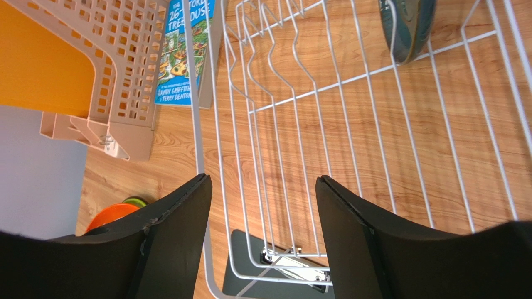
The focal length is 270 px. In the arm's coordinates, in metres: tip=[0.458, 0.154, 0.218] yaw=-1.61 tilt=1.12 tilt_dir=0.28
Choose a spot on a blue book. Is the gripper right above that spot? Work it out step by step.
Blue book: at (172, 94)
Where the gripper would land: (354, 183)
Offset right in the image ≈ -0.299 m
Offset up in the image ≈ 0.158 m
Image right, in the arm's axes = (cos(yaw), sin(yaw)) = (cos(-1.61), sin(-1.61)) = (-0.039, -0.999)
Image up, in the arm's axes = (-sin(yaw), cos(yaw)) = (0.999, -0.039)
Move = offset right × image right + offset up × image up = -0.299 × (-0.039, -0.999) + 0.158 × (0.999, -0.039) = (0.170, 0.293) m
Goal = tip + move = (0.458, 0.154) + (0.170, 0.293) = (0.628, 0.447) m
Length of the move = √(0.170² + 0.293²) = 0.339 m
Lined up (within 0.02 m)? 0.339 ≥ 0.02, so no
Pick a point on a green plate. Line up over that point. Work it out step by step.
Green plate: at (418, 34)
Where the gripper would land: (354, 183)
Offset right in the image ≈ 0.080 m
Offset up in the image ≈ 0.114 m
Image right, in the arm's axes = (cos(yaw), sin(yaw)) = (cos(-1.61), sin(-1.61)) = (-0.039, -0.999)
Image up, in the arm's axes = (-sin(yaw), cos(yaw)) = (0.999, -0.039)
Move = offset right × image right + offset up × image up = 0.080 × (-0.039, -0.999) + 0.114 × (0.999, -0.039) = (0.111, -0.084) m
Goal = tip + move = (0.458, 0.154) + (0.111, -0.084) = (0.569, 0.070) m
Length of the move = √(0.111² + (-0.084)²) = 0.139 m
Lined up before the move (within 0.02 m)? 0.139 ≥ 0.02, so no
